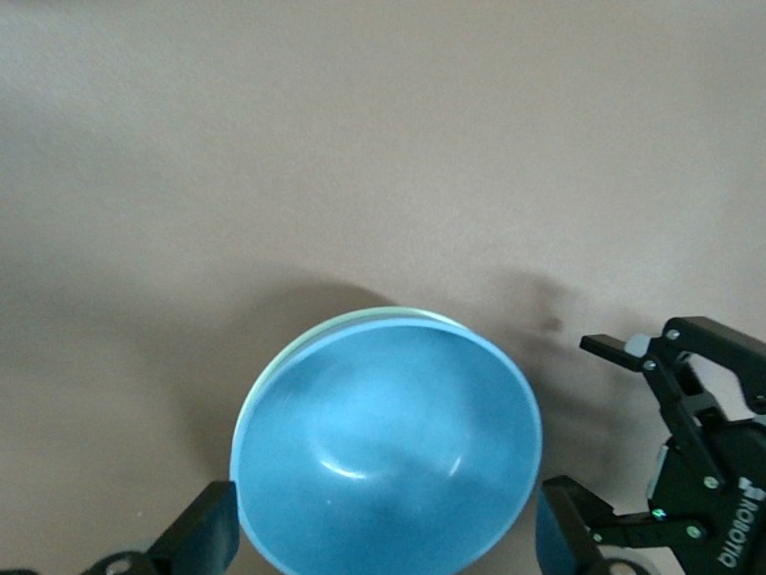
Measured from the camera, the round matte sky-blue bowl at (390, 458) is 27 cm away.
